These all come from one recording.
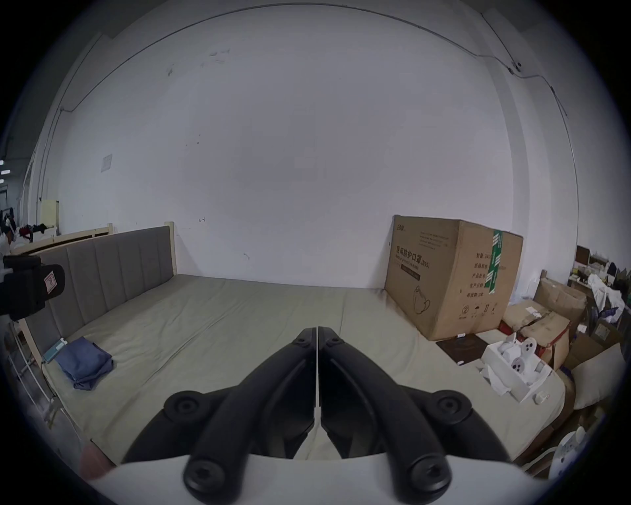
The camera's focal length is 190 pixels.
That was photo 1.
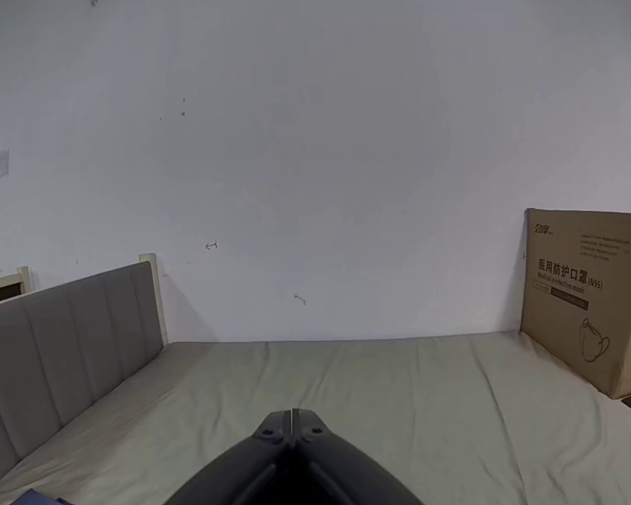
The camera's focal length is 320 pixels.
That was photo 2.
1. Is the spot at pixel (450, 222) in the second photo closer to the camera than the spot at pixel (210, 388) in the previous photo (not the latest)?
no
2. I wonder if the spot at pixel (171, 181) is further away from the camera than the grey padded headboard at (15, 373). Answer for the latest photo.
yes
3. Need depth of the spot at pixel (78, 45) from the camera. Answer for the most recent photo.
107.3 cm
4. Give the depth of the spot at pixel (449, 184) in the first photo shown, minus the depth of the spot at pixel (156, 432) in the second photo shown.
46.4 cm
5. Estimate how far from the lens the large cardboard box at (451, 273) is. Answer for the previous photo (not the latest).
56.7 cm
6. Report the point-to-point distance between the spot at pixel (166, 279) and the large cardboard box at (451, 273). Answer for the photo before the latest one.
157.1 cm
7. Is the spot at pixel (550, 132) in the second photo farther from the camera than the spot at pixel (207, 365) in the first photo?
yes
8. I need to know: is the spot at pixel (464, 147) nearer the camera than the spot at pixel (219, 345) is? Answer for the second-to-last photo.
no
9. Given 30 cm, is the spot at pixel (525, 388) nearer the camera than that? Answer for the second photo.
no
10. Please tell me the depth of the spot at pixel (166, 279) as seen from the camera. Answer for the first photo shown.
99.9 cm
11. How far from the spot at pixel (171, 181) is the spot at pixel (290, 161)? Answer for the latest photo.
47.9 cm
